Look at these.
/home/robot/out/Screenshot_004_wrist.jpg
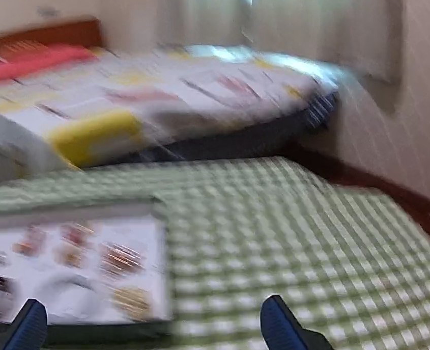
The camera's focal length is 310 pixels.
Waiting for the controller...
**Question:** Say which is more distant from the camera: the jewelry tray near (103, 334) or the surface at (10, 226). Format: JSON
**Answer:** {"value": "surface at (10, 226)"}

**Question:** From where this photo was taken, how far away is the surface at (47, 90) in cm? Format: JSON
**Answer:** {"value_cm": 105.2}

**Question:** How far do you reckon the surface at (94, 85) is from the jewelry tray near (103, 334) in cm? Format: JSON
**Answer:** {"value_cm": 98.9}

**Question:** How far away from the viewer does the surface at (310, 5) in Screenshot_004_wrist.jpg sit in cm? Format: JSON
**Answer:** {"value_cm": 137.0}

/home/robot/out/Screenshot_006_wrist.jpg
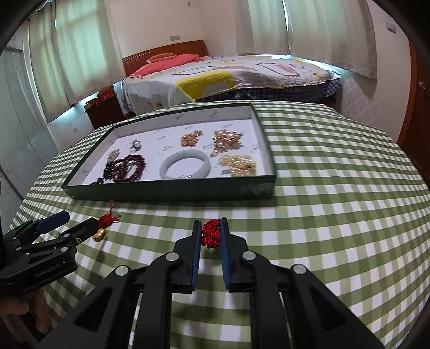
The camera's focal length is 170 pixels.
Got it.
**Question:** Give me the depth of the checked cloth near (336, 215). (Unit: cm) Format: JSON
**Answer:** {"value_cm": 13.6}

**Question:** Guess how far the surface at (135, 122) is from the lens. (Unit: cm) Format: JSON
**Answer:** {"value_cm": 33.4}

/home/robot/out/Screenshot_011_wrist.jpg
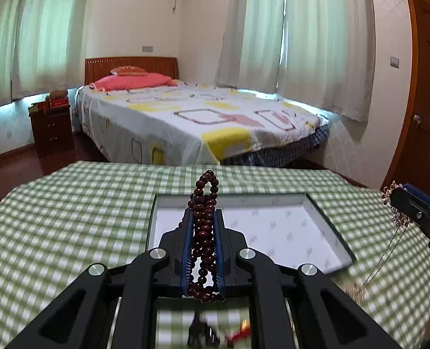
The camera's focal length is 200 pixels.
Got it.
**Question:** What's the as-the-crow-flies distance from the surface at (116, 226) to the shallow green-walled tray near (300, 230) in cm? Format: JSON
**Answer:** {"value_cm": 35.3}

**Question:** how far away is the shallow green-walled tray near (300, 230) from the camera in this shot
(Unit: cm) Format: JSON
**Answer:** {"value_cm": 36.2}

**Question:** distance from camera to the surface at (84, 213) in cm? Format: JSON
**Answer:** {"value_cm": 33.1}

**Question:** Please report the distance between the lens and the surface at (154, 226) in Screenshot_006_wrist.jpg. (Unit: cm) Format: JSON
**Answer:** {"value_cm": 16.7}

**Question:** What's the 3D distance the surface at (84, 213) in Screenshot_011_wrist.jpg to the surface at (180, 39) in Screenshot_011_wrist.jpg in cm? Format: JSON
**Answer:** {"value_cm": 295.9}

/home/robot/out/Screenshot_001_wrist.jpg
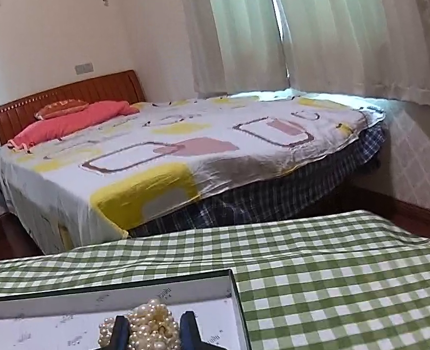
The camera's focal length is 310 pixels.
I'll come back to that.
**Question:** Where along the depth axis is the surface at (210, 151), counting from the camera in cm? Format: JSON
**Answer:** {"value_cm": 72.1}

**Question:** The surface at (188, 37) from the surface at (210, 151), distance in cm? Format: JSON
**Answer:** {"value_cm": 167.1}

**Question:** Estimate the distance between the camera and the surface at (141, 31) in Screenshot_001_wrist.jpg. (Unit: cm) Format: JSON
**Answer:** {"value_cm": 257.3}

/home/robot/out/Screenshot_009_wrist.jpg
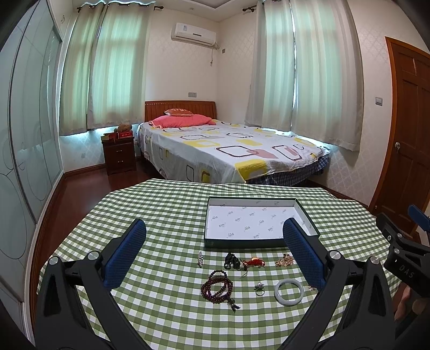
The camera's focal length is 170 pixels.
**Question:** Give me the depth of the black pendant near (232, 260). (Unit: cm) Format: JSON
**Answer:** {"value_cm": 35.1}

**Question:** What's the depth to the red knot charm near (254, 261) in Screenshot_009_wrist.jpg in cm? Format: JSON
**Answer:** {"value_cm": 34.3}

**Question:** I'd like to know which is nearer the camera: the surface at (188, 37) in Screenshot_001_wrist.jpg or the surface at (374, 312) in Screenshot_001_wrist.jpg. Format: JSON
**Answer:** {"value": "surface at (374, 312) in Screenshot_001_wrist.jpg"}

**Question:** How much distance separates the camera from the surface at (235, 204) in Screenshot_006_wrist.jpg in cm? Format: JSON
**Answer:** {"value_cm": 17.1}

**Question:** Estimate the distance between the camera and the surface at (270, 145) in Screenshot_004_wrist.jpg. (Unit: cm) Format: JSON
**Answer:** {"value_cm": 121.0}

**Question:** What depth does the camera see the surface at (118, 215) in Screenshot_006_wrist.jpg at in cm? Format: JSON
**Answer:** {"value_cm": 18.4}

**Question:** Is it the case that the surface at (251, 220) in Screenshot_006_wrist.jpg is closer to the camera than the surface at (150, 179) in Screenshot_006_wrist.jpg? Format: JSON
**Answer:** {"value": true}

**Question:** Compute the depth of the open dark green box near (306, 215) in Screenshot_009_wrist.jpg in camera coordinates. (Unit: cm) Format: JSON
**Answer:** {"value_cm": 47.6}

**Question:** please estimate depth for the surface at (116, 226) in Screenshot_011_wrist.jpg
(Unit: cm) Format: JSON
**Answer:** {"value_cm": 32.2}

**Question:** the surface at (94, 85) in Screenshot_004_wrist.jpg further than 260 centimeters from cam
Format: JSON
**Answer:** {"value": false}

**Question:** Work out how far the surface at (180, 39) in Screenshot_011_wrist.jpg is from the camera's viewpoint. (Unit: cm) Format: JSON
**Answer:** {"value_cm": 242.7}

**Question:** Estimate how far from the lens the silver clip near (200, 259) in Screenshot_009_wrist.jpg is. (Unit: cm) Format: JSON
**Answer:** {"value_cm": 35.6}

